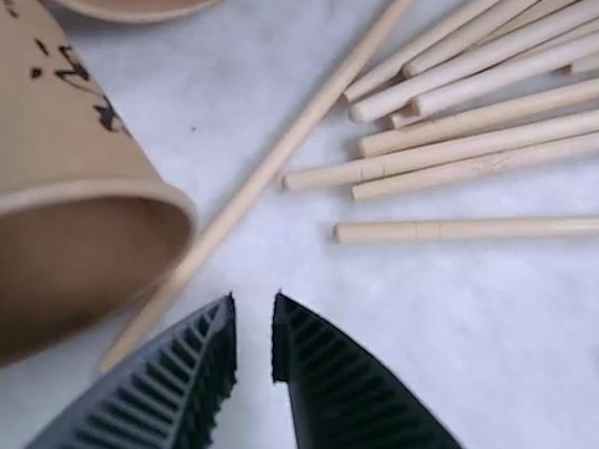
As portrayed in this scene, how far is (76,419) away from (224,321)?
0.118 ft

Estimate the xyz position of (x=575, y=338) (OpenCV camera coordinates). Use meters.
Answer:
(0.066, 0.027, 0.141)

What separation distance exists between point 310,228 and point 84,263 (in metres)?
0.058

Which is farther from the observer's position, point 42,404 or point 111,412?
point 42,404

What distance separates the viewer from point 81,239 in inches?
5.48

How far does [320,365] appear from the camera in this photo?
0.106 meters

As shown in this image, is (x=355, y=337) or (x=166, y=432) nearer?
(x=166, y=432)

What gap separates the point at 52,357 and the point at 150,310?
0.090ft

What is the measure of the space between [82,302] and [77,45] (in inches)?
2.79

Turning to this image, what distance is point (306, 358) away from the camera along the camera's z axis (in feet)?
0.354

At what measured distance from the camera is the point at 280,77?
0.150 m

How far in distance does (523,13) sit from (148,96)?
0.335ft

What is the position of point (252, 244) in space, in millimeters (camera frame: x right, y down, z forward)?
(-12, 5, 143)

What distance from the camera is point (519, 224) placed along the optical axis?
0.463 feet

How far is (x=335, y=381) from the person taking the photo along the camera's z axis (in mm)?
101

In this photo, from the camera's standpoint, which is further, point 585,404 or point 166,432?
point 585,404

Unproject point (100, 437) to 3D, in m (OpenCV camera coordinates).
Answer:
(-0.030, 0.032, 0.085)

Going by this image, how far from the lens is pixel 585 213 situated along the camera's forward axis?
145mm

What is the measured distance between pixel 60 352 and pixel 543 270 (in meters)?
0.122

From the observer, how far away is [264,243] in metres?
0.143

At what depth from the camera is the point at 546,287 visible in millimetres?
142
